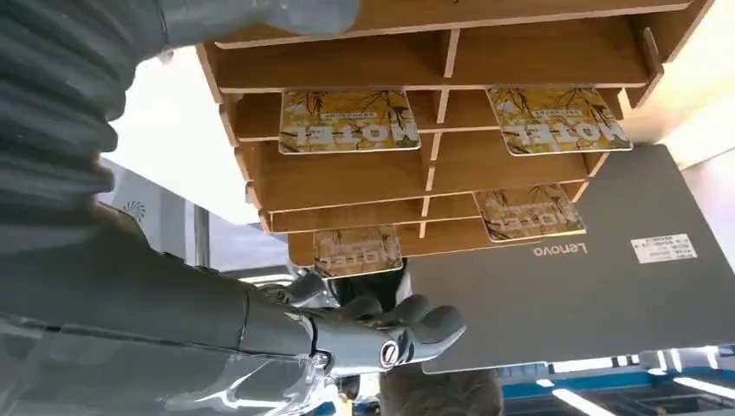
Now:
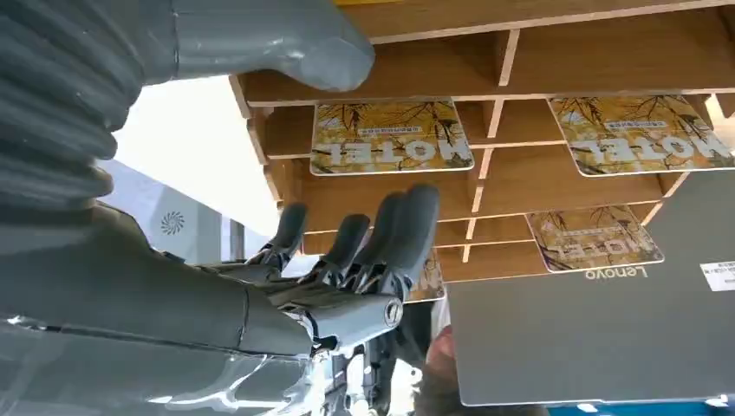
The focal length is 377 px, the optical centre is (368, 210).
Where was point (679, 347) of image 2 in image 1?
[611, 313]
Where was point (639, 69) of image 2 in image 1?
[561, 65]
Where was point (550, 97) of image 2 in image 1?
[488, 88]
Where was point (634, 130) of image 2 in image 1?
[555, 117]
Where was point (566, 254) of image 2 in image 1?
[506, 226]
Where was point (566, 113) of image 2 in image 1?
[501, 102]
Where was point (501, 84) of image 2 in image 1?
[446, 76]
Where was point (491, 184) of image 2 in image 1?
[442, 165]
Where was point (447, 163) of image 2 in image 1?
[398, 144]
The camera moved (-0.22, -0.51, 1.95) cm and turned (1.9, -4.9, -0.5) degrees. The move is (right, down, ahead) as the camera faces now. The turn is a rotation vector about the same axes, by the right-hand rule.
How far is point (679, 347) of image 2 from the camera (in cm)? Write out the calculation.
In image 1: (611, 313)
Lens distortion: small
Corrected for the turn = (611, 313) rotated by (-1.9, 4.9, 0.5) degrees = (661, 336)
Shift in x = 661 - 679 = -18 px
Pixels from centre = 661 - 368 = 293 px
Depth = (focal length * move right - pixels from centre * move ahead) / shift = (377 * (-0.22) - 293 * 1.95) / (-18) = (-82.94 - 571.35) / (-18) = -654.29 / (-18) = 36.3 cm
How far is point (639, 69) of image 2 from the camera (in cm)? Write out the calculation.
In image 1: (561, 65)
Lens distortion: small
Corrected for the turn = (561, 65) rotated by (-1.9, 4.9, 0.5) degrees = (602, 74)
Shift in x = 602 - 639 = -37 px
Pixels from centre = 602 - 368 = 234 px
Depth = (focal length * move right - pixels from centre * move ahead) / shift = (377 * (-0.22) - 234 * 1.95) / (-37) = (-82.94 - 456.3) / (-37) = -539.24 / (-37) = 14.6 cm
